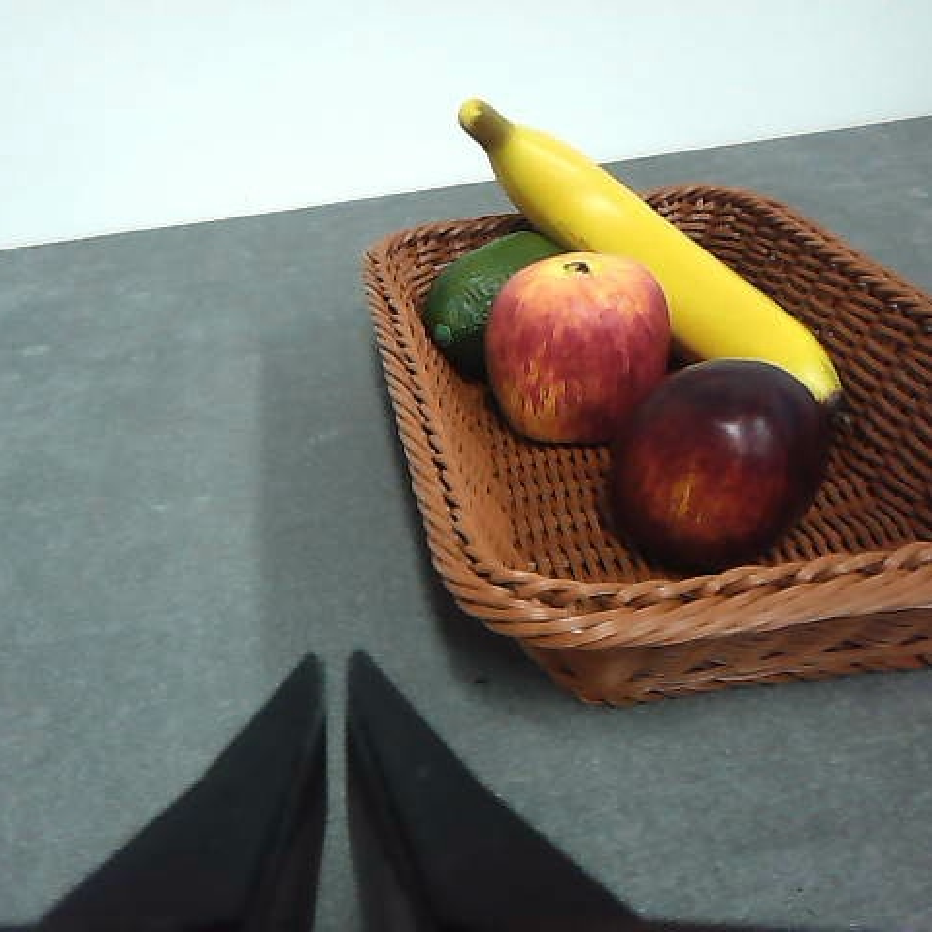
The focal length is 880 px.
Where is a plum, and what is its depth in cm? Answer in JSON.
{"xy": [721, 463], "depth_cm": 25.3}
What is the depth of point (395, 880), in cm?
8.4
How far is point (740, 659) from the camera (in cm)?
23.8
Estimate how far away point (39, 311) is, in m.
0.582
